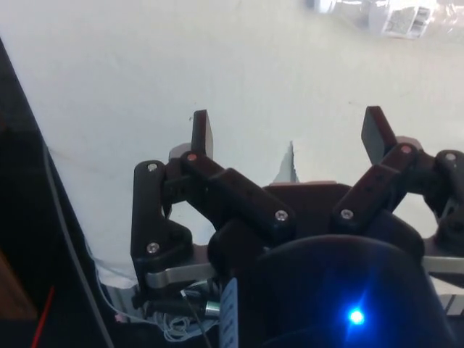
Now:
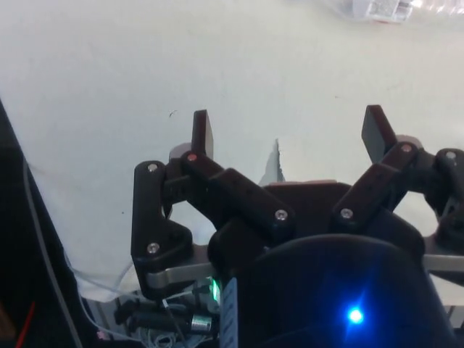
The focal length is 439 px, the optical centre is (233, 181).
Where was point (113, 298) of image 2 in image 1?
[131, 285]
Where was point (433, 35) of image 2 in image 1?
[445, 46]
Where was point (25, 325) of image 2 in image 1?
[46, 307]
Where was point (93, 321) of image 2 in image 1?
[111, 305]
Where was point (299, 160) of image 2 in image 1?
[312, 161]
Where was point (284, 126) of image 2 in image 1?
[299, 130]
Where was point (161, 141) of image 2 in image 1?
[180, 143]
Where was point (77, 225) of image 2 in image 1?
[99, 218]
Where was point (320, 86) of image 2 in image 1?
[335, 93]
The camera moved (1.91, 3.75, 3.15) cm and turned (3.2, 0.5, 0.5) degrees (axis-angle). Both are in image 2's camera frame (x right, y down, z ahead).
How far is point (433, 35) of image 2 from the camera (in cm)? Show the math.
Match in image 1: (445, 46)
Lens distortion: small
Corrected for the turn = (445, 46) rotated by (-3.2, -0.5, -0.5) degrees = (436, 71)
Disparity in y = 71 - 35 = 36 px
Pixels from centre = 71 - 181 = -110 px
Depth = (focal length · move down - pixels from centre · move ahead) / disparity = (439 · 3.75 - (-110) · 3.15) / 36 = (1646.25 - (-346.5)) / 36 = 1992.75 / 36 = 55.4 cm
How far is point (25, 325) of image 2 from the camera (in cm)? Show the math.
Match in image 1: (46, 307)
Lens distortion: small
Corrected for the turn = (46, 307) rotated by (-3.2, -0.5, -0.5) degrees = (39, 336)
Disparity in x = 39 - 25 = 14 px
Pixels from centre = 39 - 233 = -194 px
Depth = (focal length · move right - pixels from centre · move ahead) / disparity = (439 · 1.91 - (-194) · 3.15) / 14 = (838.49 - (-611.1)) / 14 = 1449.59 / 14 = 103.5 cm
